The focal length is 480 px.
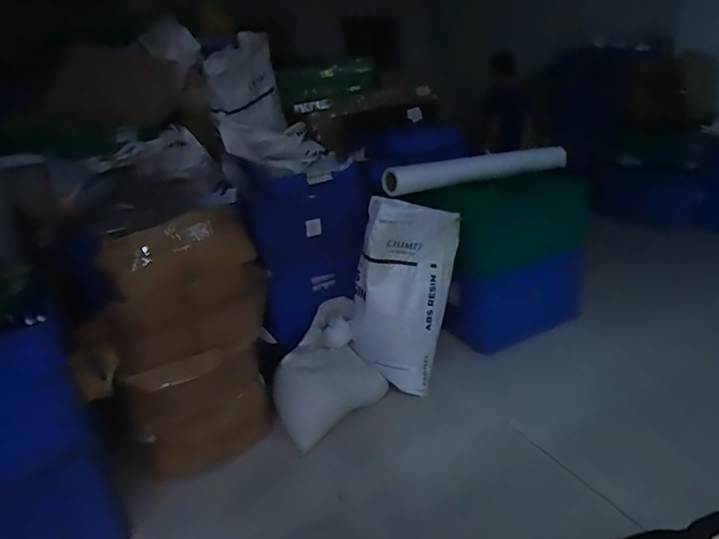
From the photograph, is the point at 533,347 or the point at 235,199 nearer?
the point at 235,199

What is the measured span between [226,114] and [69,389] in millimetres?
1225

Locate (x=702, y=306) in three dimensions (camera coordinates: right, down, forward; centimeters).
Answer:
(152.8, 16.7, 215.8)

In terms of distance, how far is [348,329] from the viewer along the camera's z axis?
1.857 m

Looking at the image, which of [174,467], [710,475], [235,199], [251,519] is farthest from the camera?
[710,475]

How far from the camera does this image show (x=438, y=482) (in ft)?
4.675

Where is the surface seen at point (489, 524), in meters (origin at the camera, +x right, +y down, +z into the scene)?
(0.350, 0.689, 1.307)

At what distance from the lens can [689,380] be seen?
2086 millimetres

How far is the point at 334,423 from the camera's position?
1761 millimetres

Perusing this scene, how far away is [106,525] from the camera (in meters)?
1.491

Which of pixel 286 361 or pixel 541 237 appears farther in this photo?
pixel 541 237

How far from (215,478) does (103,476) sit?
32.6 centimetres

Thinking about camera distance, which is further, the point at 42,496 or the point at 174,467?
the point at 174,467

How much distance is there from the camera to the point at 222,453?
64.43 inches

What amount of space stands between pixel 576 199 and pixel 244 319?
153.8cm

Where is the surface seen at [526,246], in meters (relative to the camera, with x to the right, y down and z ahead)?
(0.734, -0.103, 2.129)

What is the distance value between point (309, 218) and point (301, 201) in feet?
0.226

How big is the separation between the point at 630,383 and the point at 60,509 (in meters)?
2.204

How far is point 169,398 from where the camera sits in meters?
1.463

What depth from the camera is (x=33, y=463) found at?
130.1 cm

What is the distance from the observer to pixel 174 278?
1.251m

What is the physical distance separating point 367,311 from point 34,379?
104.9 cm

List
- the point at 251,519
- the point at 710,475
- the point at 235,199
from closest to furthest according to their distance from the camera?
the point at 251,519 < the point at 235,199 < the point at 710,475
